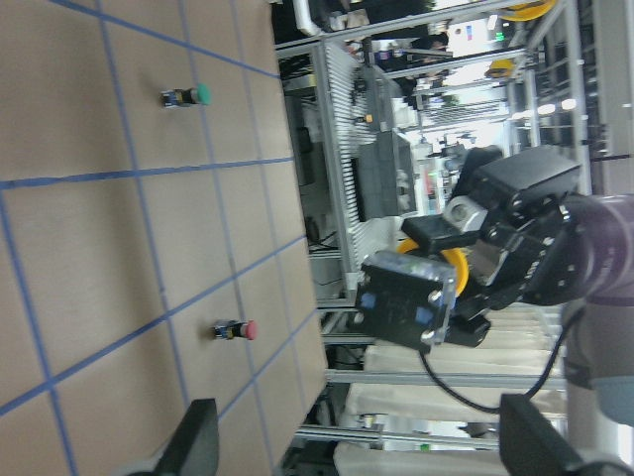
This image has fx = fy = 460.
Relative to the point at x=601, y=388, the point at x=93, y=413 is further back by 21.8cm.
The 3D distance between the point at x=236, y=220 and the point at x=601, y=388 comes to 78.9cm.
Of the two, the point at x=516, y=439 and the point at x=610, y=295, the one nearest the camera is the point at x=516, y=439.
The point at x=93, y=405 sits 62.4cm from the camera.
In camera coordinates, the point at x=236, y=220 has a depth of 103.7cm.
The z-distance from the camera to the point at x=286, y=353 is 125.3cm.
